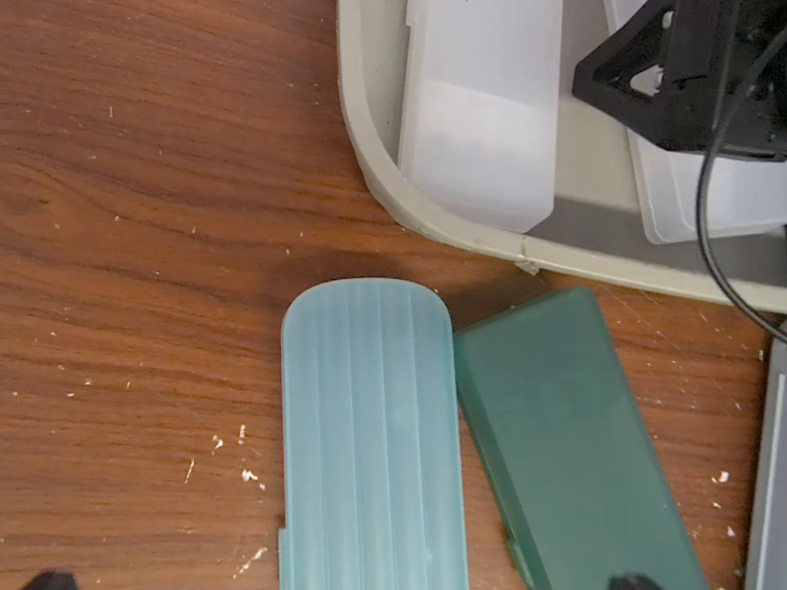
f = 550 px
- Up or down from the gripper's aim in the wrist cam: how far to the storage box @ column 355, row 82?
1: 5 centimetres up
2: 5 centimetres down
- 1
- Along the direction of approach, how far does the storage box @ column 355, row 82 lie ahead of the tips?
1: 5 centimetres
2: 15 centimetres
3: 8 centimetres
- 2
